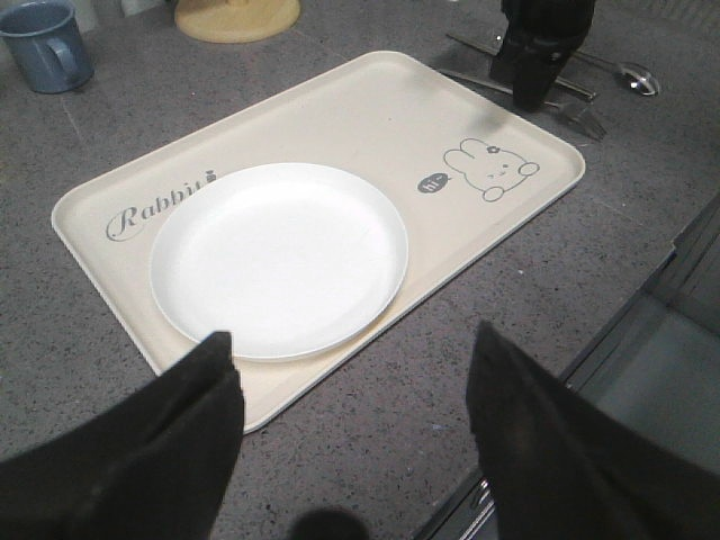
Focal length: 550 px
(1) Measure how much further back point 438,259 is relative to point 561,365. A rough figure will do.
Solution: 2 inches
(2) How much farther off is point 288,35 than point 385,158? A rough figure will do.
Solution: 6 inches
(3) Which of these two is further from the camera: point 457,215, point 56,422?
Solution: point 457,215
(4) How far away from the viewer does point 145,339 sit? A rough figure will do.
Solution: 14 inches
